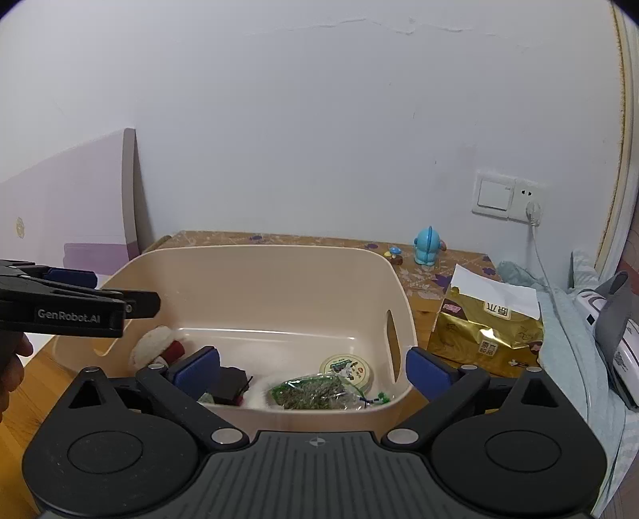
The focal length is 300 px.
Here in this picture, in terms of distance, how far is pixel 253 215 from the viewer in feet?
2.10

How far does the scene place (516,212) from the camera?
1.672 ft

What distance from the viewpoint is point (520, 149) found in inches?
17.59

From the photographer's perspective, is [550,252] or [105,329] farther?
[550,252]

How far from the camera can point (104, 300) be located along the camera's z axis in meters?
0.13

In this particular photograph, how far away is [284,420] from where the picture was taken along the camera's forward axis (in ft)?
0.49

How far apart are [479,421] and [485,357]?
10.98 inches

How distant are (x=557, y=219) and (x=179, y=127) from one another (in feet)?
2.86

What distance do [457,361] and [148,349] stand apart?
0.35m

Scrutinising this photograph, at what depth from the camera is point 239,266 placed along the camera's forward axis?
1.087 feet

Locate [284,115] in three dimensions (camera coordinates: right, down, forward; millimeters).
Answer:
(-66, -323, 517)

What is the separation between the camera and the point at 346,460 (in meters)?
0.05

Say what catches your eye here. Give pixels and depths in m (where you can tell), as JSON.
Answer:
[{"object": "blue figurine", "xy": [427, 245], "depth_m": 0.501}, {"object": "black cube", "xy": [229, 384], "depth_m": 0.263}, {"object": "beige plastic bin", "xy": [256, 254], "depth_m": 0.324}, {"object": "cable", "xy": [532, 210]}, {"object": "green-printed lid", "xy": [345, 368]}, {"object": "green packet", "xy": [312, 393], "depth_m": 0.210}]

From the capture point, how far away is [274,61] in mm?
460

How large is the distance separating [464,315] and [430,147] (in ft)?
1.17

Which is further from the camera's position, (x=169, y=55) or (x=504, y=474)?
(x=169, y=55)

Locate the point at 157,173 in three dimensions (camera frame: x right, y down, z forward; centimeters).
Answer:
(-39.9, -26.5, 62.8)

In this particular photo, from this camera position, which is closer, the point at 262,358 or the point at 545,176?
the point at 262,358
